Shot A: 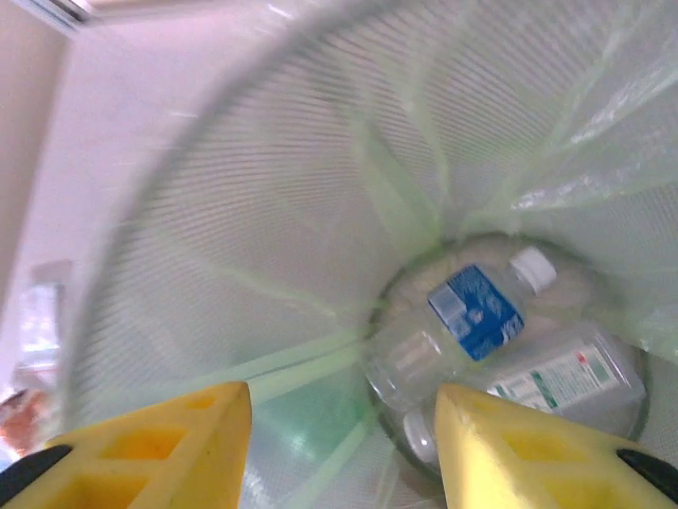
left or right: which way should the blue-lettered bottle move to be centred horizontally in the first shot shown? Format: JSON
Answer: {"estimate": "left"}
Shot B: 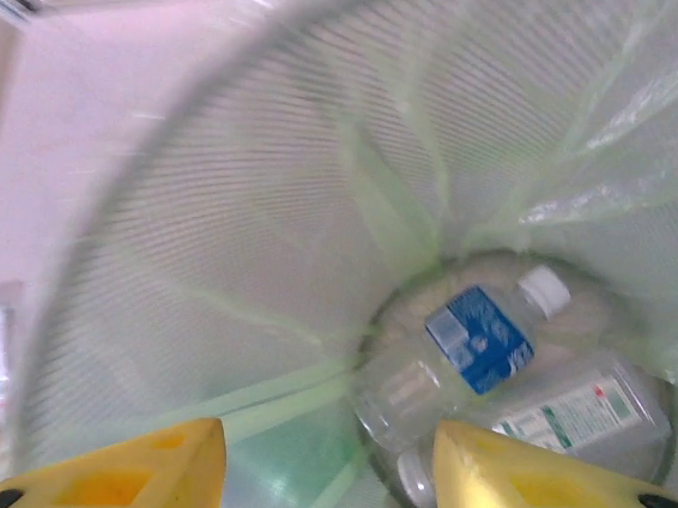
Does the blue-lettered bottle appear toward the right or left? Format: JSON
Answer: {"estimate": "right"}
